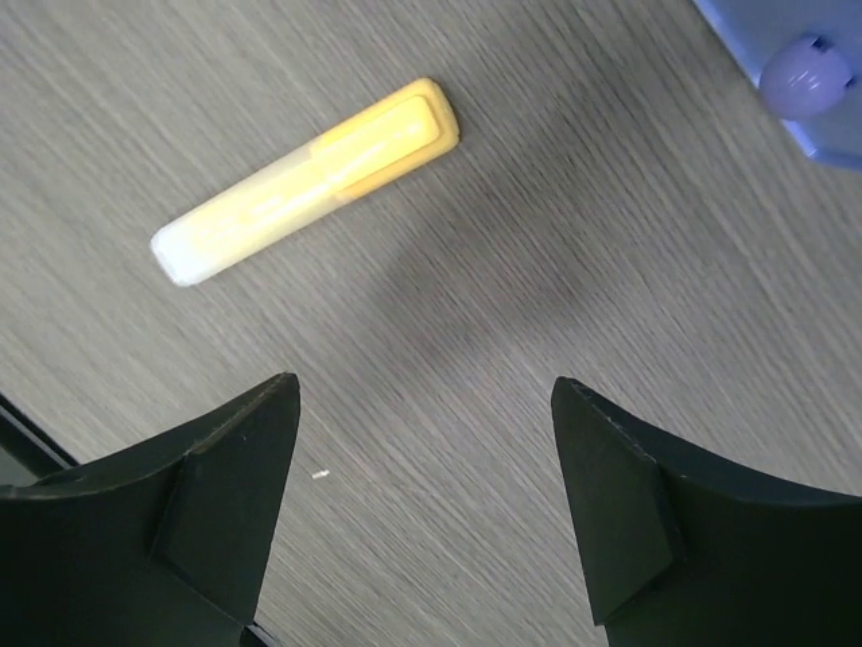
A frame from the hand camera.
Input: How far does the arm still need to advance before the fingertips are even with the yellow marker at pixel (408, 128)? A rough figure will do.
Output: approx. 0.07 meters
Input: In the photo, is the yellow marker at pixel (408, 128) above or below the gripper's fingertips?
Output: above
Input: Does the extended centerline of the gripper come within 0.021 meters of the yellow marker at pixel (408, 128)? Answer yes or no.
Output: no
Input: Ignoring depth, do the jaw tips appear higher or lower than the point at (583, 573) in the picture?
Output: higher
